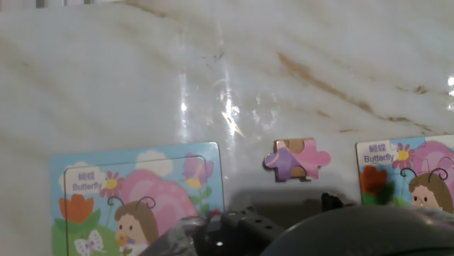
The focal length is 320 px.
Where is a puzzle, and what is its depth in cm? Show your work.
Pixel: (295, 159)
Edge pixels: (264, 161), (330, 158)
Apparent size = sqrt((330 - 264)^2 + (161 - 158)^2) = 66 px
True size ≈ 5.2 cm
Depth = focal length * true size / apparent size = 320 * 5.2 / 66 = 25.2 cm
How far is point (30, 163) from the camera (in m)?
0.283
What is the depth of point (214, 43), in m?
0.293
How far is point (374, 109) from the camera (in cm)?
28.6
